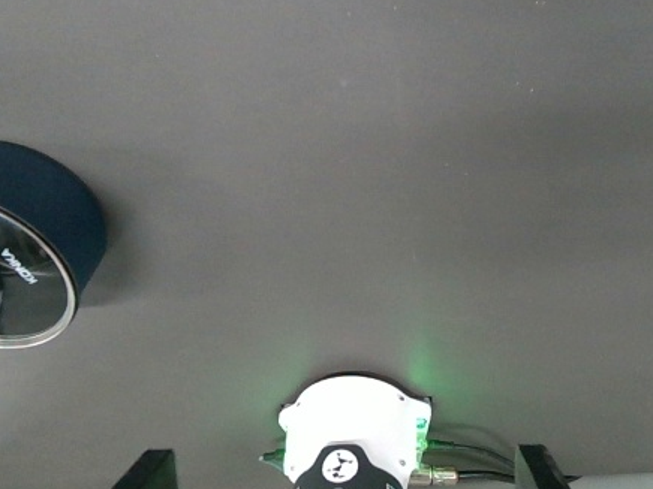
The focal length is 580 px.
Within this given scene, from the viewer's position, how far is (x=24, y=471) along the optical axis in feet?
2.80

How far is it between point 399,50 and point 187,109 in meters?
0.17

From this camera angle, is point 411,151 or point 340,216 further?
point 340,216

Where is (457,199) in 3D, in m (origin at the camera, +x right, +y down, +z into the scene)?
(0.115, -0.039, 0.503)

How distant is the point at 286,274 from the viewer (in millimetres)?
577

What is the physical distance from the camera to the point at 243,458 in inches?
30.89

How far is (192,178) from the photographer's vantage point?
0.52 meters

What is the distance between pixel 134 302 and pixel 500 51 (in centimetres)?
43.3

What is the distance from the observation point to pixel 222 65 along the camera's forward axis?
1.487 feet

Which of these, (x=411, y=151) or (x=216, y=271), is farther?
(x=216, y=271)

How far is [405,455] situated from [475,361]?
132 mm

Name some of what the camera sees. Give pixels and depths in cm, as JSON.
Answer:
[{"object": "dark blue lidded pot", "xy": [30, 222], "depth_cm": 47.0}]

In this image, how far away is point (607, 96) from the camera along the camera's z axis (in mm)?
431

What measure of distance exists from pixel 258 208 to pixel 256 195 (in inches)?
0.57

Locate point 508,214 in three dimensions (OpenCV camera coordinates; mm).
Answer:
(162, -27, 506)

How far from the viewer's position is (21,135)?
0.51 metres

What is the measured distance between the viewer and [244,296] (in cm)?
60.1

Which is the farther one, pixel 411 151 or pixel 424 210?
pixel 424 210
